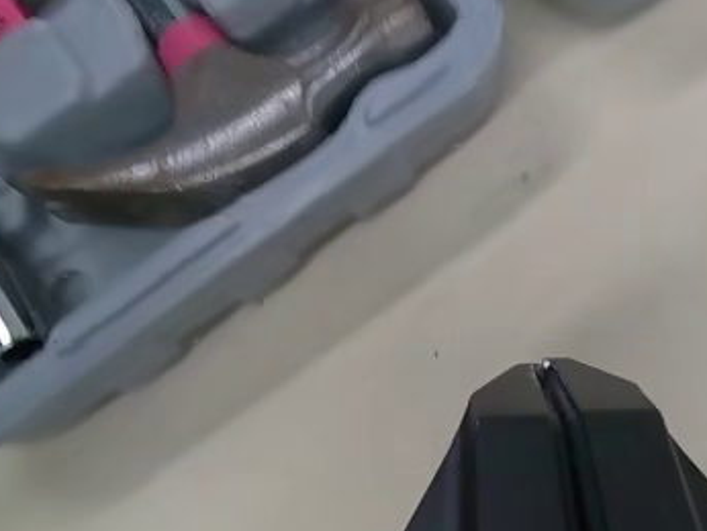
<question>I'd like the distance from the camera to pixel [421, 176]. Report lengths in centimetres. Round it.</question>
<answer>Looks like 15 centimetres.</answer>
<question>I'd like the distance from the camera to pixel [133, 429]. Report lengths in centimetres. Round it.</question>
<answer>Close to 15 centimetres.</answer>
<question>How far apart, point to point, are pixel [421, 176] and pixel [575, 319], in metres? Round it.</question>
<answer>Roughly 0.04 metres.</answer>
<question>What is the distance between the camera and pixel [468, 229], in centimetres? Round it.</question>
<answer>It's roughly 14 centimetres from the lens.</answer>
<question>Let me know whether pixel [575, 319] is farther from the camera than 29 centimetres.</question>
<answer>no</answer>
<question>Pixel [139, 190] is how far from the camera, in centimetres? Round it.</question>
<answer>Close to 14 centimetres.</answer>
